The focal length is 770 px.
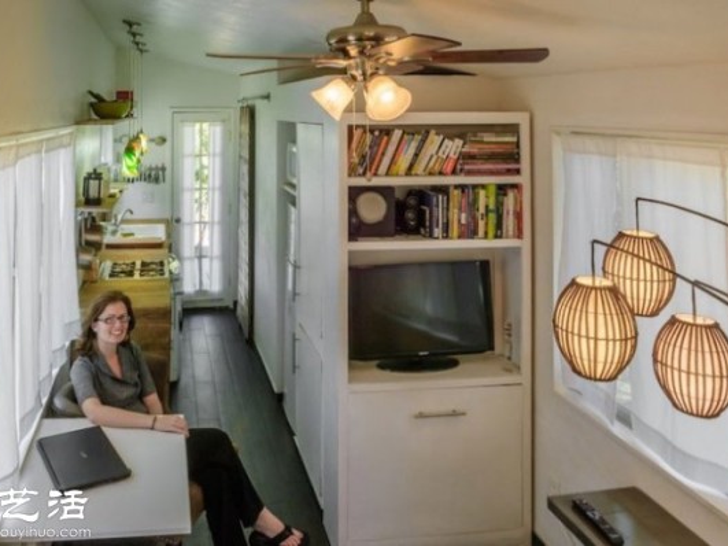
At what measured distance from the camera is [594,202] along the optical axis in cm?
311

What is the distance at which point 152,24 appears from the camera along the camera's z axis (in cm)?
550

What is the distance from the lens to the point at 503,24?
8.64ft

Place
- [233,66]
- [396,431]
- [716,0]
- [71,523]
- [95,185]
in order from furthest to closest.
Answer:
[233,66] > [95,185] > [396,431] > [71,523] > [716,0]

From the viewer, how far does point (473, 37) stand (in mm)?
3004

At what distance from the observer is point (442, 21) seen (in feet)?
9.33

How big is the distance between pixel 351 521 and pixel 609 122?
2.13m

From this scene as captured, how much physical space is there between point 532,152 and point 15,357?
243cm

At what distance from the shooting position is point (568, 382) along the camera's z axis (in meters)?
3.41

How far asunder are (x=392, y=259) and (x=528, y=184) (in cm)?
75

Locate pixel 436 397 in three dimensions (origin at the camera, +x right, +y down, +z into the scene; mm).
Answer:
(344, 588, 3645)

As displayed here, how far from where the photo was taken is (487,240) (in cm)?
370

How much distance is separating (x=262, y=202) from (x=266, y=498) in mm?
2848

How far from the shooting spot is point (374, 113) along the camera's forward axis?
8.75 ft

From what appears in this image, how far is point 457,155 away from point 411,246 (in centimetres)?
48

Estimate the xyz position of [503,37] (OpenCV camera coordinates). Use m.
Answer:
(0.52, -0.87, 2.85)

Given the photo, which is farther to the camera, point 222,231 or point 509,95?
point 222,231

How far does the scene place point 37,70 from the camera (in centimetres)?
322

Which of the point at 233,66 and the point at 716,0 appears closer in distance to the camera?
the point at 716,0

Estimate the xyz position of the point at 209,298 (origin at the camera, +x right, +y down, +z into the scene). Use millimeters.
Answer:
(-1760, 288, 8682)

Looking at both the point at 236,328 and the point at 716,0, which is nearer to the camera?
the point at 716,0

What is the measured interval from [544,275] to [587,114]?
2.64ft

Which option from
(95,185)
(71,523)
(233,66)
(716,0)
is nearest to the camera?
(716,0)
